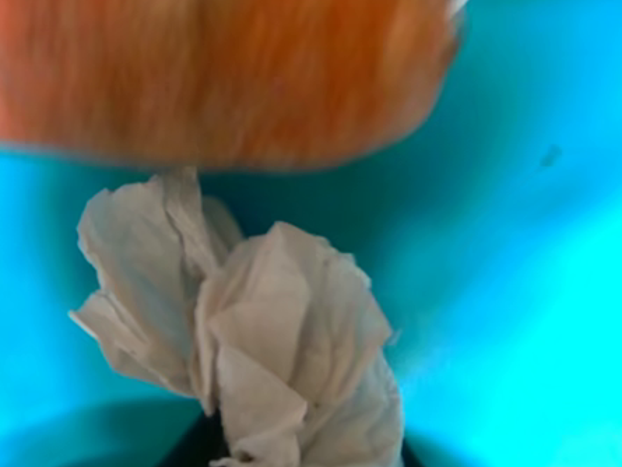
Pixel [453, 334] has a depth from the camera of 9.1 cm.
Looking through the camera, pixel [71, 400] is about 10.5 cm away.
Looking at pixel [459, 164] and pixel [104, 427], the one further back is pixel [104, 427].
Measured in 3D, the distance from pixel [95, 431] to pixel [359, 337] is 7.7 cm.
